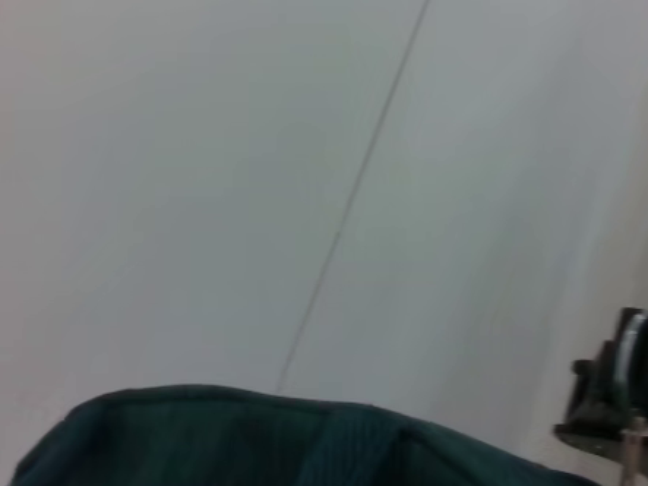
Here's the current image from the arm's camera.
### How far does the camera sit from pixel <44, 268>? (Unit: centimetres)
47.4 centimetres

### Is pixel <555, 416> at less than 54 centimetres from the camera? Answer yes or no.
No

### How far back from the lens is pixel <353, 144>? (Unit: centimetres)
66.9 centimetres

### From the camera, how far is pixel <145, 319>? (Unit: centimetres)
54.7 centimetres

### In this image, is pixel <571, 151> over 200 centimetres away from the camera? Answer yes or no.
No

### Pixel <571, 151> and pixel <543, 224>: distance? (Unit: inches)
3.6 inches

